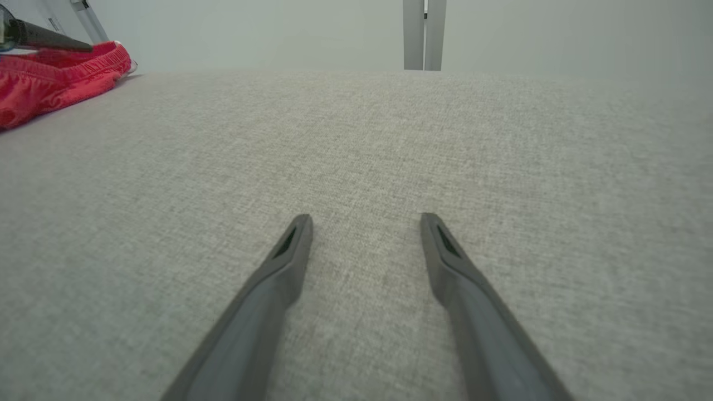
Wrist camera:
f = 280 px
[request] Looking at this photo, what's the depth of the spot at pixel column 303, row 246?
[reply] Looks like 9.4 cm.
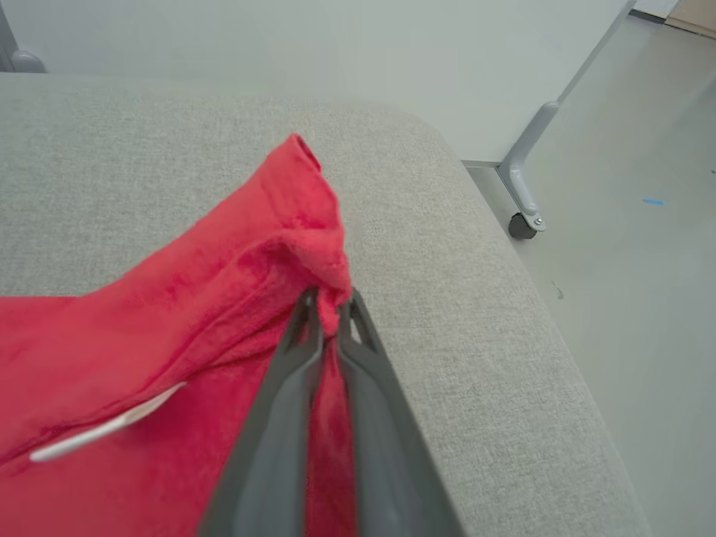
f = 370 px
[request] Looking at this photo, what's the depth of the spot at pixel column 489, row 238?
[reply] Looks like 29.9 cm.
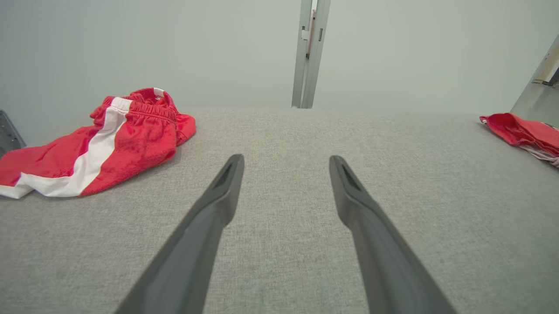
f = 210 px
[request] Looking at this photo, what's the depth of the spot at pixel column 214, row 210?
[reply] Looks like 7.4 cm.
